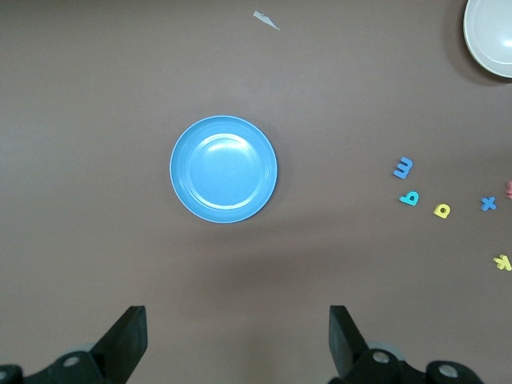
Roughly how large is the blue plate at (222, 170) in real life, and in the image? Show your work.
True size ~ 19.9 cm
Edges: (185, 131), (261, 207)
Size in the image = sqrt((261 - 185)**2 + (207 - 131)**2) = 107 px
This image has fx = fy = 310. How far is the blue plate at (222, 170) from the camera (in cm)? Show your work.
Distance = focal length * true size / size in the image = 310 * 19.9 / 107 = 57.7 cm
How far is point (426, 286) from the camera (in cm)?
61.0
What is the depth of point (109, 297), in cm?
63.3
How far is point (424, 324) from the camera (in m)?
0.620
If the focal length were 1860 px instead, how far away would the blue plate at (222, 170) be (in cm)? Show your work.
Distance = focal length * true size / size in the image = 1860 * 19.9 / 107 = 345.9 cm
